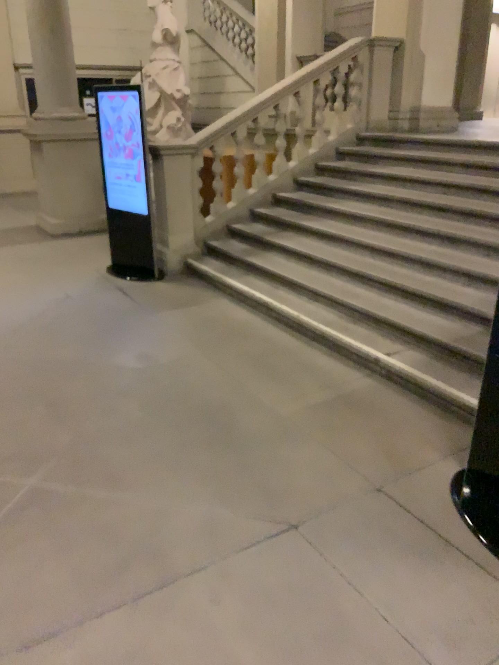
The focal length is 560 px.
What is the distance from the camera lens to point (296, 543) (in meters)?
2.26

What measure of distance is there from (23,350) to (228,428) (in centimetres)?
186

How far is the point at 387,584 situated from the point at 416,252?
281 centimetres

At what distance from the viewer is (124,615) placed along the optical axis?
1.94 m

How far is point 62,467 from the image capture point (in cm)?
274

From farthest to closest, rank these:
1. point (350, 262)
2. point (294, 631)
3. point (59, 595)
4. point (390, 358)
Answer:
point (350, 262) → point (390, 358) → point (59, 595) → point (294, 631)

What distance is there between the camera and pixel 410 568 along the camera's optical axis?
2131 mm

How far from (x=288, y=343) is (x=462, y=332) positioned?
1.24 meters

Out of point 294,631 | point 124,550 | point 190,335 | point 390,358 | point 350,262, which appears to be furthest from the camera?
point 350,262

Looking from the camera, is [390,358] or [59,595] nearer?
[59,595]

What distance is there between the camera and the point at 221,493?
2.57 metres

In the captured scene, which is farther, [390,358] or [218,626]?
[390,358]

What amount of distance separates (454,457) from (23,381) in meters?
2.63

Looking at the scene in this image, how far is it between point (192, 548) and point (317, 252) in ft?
10.5

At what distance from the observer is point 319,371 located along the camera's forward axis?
3.73m

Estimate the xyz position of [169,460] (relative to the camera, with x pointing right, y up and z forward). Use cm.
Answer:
(-40, -68, 281)

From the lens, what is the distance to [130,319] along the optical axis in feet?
15.2

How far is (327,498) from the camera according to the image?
252 centimetres

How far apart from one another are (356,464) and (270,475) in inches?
17.0

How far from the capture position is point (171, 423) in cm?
313

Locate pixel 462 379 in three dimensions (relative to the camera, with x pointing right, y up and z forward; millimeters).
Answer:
(1255, -317, 3268)

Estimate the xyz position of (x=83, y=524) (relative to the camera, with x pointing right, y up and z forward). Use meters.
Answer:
(-0.70, -0.85, 2.37)

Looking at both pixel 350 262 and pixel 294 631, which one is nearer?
pixel 294 631
